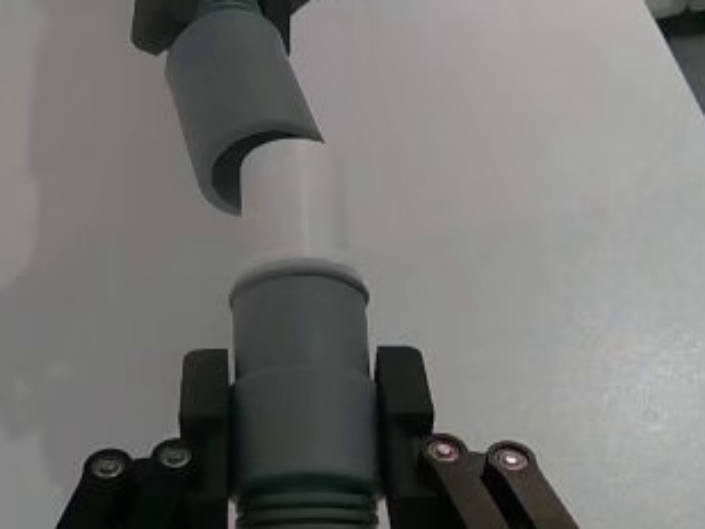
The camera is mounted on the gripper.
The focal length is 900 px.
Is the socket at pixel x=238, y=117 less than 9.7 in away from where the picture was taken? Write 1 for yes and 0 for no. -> 1
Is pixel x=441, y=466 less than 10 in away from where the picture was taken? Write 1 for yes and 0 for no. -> 1
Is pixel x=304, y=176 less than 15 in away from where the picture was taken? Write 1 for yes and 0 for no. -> 1
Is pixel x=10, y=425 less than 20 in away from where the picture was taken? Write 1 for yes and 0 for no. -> 1
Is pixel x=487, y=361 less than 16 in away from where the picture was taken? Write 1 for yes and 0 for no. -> 1
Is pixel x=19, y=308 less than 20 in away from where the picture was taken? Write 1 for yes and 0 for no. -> 1
